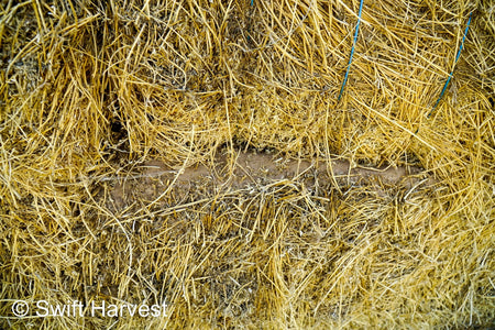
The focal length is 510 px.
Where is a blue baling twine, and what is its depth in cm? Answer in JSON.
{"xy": [451, 73], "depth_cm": 89.1}
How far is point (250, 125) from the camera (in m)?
0.910
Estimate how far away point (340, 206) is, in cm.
92.1
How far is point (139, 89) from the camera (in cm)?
85.3
